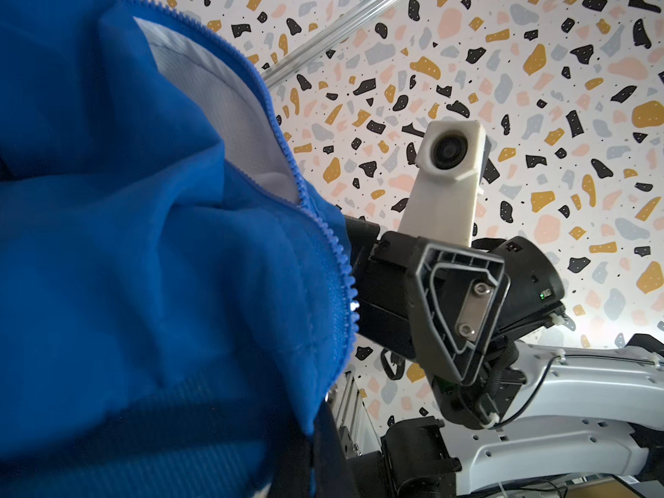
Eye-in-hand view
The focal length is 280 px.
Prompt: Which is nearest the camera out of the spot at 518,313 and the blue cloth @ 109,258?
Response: The blue cloth @ 109,258.

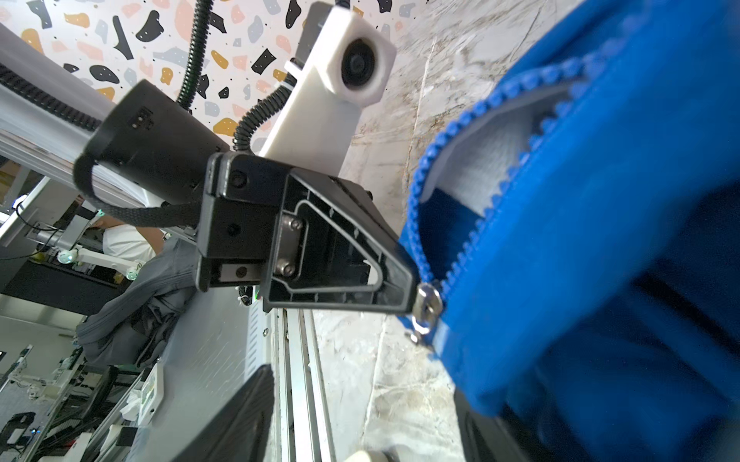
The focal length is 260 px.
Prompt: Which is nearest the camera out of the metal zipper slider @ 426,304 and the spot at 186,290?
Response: The metal zipper slider @ 426,304.

